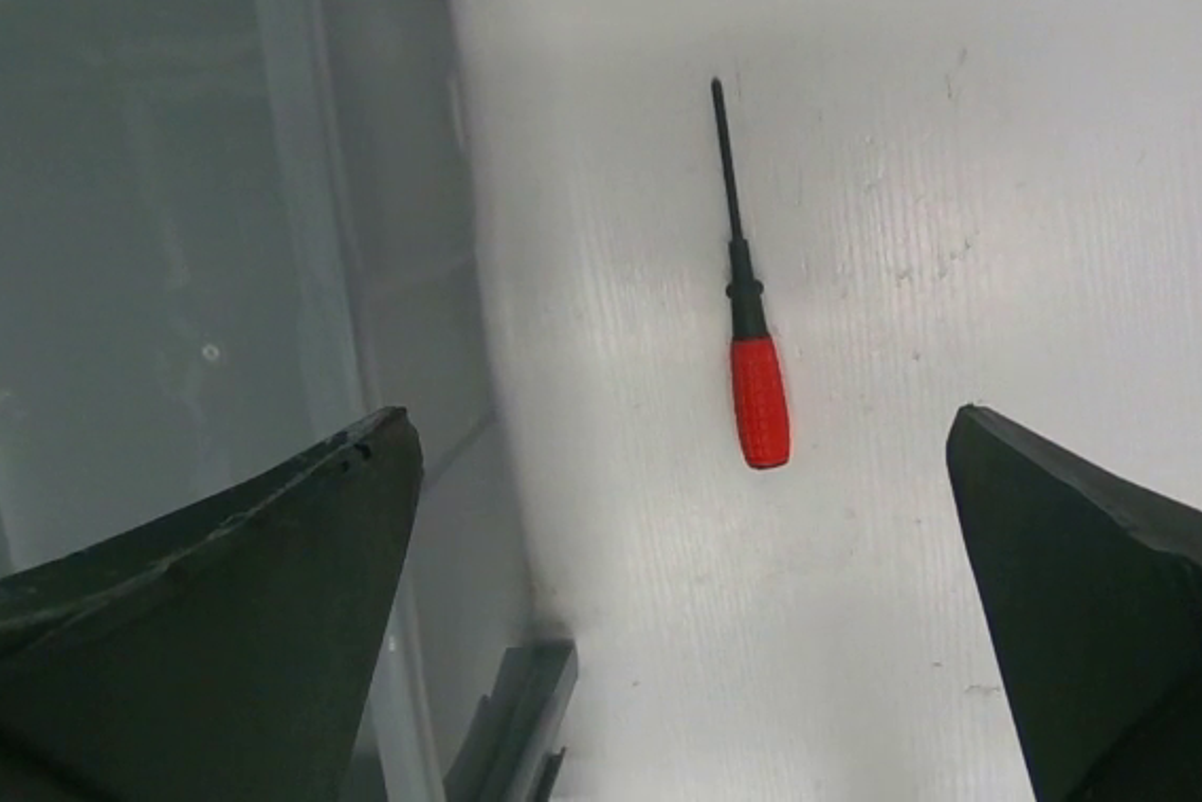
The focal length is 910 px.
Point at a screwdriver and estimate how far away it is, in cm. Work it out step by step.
Position in the image: (741, 278)
Endpoints: (720, 82), (768, 469)
Apparent size = sqrt((768 - 720)^2 + (469 - 82)^2) = 390 px
Physical size ≈ 16.5 cm
Distance from the camera = focal length * physical size / apparent size = 910 * 16.5 / 390 = 38.5 cm
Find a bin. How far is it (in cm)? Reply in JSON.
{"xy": [113, 210], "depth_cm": 40.6}
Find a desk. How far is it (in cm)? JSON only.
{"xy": [1107, 168], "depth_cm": 38.0}
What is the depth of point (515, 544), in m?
0.41
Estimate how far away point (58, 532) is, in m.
0.43
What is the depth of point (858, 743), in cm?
42.7
